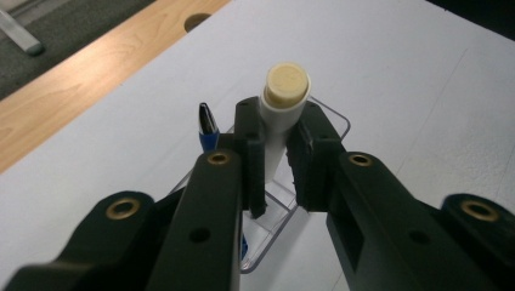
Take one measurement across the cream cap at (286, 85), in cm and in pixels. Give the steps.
Physical size ≈ 1.4 cm
Opposite edges: (286, 62), (286, 107)
Apparent size = 107 - 62 = 45 px
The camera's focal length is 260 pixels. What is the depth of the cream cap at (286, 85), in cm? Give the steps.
Depth = focal length · physical size / apparent size = 260 · 1.4 / 45 = 8.1 cm
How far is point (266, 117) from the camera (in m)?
0.096
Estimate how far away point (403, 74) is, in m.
0.330
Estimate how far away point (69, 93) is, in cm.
30.7
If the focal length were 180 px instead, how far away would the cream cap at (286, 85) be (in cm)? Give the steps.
Depth = focal length · physical size / apparent size = 180 · 1.4 / 45 = 5.6 cm
